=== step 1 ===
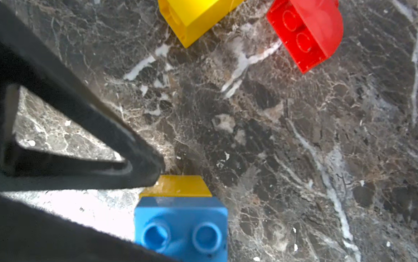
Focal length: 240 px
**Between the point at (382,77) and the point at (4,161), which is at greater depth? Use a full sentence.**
Given the point at (382,77) and the point at (4,161), the farther one from the lens is the point at (382,77).

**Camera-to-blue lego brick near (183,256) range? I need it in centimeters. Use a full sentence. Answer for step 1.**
The depth of the blue lego brick near (183,256) is 7.4 centimetres.

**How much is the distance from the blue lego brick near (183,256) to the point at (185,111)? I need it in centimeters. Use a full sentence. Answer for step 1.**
The actual distance between the blue lego brick near (183,256) and the point at (185,111) is close to 11.6 centimetres.

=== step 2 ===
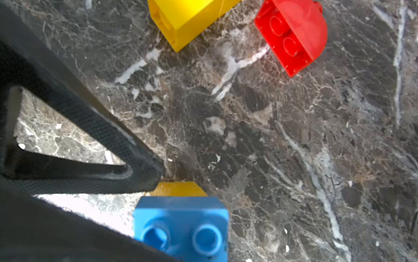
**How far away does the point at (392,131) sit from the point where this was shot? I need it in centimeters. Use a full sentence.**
From where the picture was taken, the point at (392,131) is about 19.9 centimetres away.

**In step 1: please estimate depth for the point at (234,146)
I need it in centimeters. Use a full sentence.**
The distance from the camera to the point at (234,146) comes out to 18.1 centimetres.

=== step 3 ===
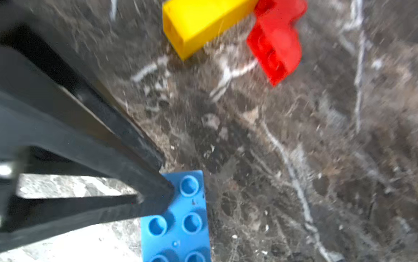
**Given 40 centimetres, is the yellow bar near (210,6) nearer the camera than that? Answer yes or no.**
Yes

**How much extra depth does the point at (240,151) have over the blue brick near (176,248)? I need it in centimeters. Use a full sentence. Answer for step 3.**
The distance from the camera to the point at (240,151) exceeds that to the blue brick near (176,248) by 11.9 centimetres.

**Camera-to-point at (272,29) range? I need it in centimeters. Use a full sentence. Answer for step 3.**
The range from the camera to the point at (272,29) is 20.7 centimetres.

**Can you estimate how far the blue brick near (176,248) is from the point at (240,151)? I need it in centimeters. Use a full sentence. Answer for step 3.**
The 3D distance between the point at (240,151) and the blue brick near (176,248) comes to 12.9 centimetres.

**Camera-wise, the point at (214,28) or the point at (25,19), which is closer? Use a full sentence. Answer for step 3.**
Of the point at (214,28) and the point at (25,19), the shallower in depth is the point at (25,19).

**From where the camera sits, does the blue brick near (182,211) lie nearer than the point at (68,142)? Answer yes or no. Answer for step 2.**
Yes

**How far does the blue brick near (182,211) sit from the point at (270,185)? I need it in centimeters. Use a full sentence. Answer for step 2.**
The 3D distance between the point at (270,185) and the blue brick near (182,211) comes to 12.4 centimetres.

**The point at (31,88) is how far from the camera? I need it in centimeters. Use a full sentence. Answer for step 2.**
The point at (31,88) appears at a camera distance of 7.0 centimetres.

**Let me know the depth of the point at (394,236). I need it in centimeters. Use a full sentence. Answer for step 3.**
The point at (394,236) has a depth from the camera of 23.4 centimetres.

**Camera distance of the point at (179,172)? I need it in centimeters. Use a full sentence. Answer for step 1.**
Along the camera's viewing axis, the point at (179,172) is 17.5 centimetres out.

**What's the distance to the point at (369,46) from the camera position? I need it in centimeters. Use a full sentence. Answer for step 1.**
The z-distance from the camera to the point at (369,46) is 19.5 centimetres.

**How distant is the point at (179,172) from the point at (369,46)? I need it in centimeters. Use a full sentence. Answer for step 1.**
Measured in 3D, the distance from the point at (369,46) to the point at (179,172) is 15.8 centimetres.

